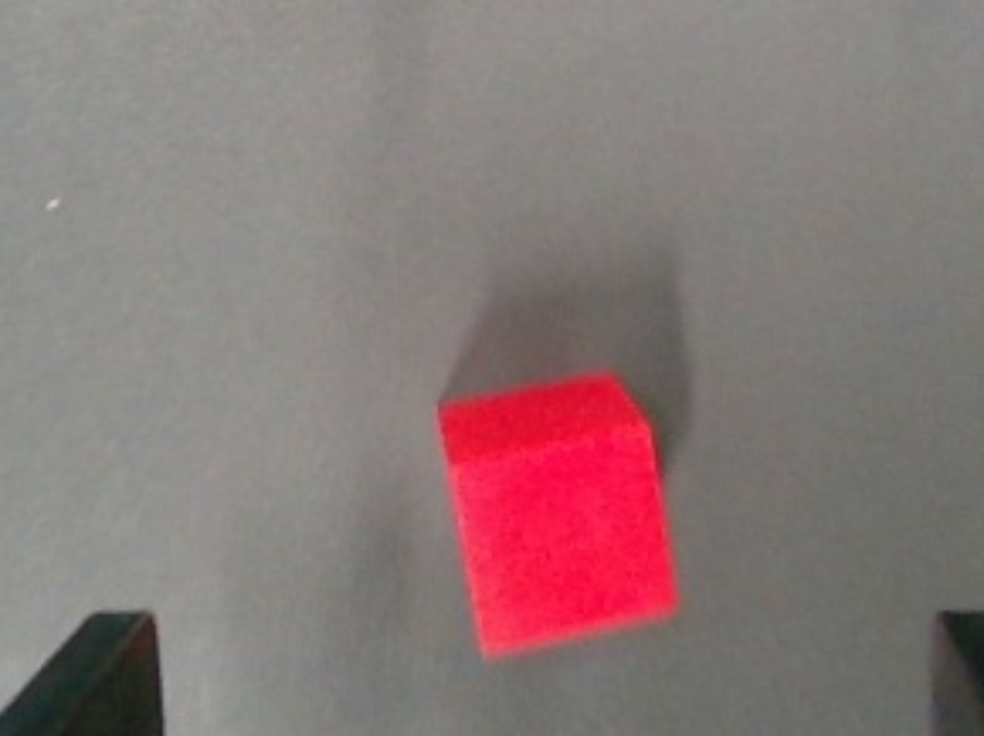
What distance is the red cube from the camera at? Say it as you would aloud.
eight inches
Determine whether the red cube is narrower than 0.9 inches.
no
